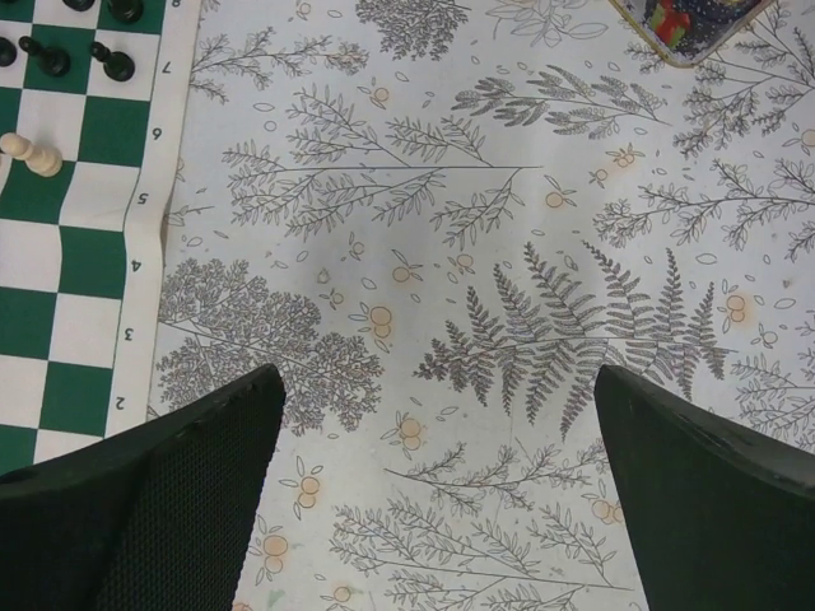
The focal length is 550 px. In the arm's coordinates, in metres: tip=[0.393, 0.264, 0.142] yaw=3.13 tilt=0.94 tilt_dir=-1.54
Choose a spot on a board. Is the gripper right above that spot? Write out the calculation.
Board: pixel (31, 253)
Where the gripper would land: (458, 363)
Error right in the picture ≈ -0.233 m
Error up in the picture ≈ 0.061 m
Picture right, in the arm's axes = (cos(yaw), sin(yaw)) = (cos(3.13), sin(3.13)) = (-1.000, 0.012)
Picture up, in the arm's axes = (-sin(yaw), cos(yaw)) = (-0.012, -1.000)
Move = error right × picture right + error up × picture up = -0.233 × (-1.000, 0.012) + 0.061 × (-0.012, -1.000) = (0.232, -0.064) m
New position = tip + move = (0.393, 0.264) + (0.232, -0.064) = (0.625, 0.200) m
Length of the move = √(0.232² + (-0.064)²) = 0.241 m
Lined up (within 0.02 m)? 0.241 ≥ 0.02, so no
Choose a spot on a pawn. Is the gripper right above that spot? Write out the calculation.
Pawn: pixel (117, 63)
Where the gripper would land: (458, 363)
Error right in the picture ≈ -0.181 m
Error up in the picture ≈ 0.162 m
Picture right, in the arm's axes = (cos(yaw), sin(yaw)) = (cos(3.13), sin(3.13)) = (-1.000, 0.012)
Picture up, in the arm's axes = (-sin(yaw), cos(yaw)) = (-0.012, -1.000)
Move = error right × picture right + error up × picture up = -0.181 × (-1.000, 0.012) + 0.162 × (-0.012, -1.000) = (0.179, -0.164) m
New position = tip + move = (0.393, 0.264) + (0.179, -0.164) = (0.572, 0.100) m
Length of the move = √(0.179² + (-0.164)²) = 0.243 m
Lined up (within 0.02 m)? 0.243 ≥ 0.02, so no
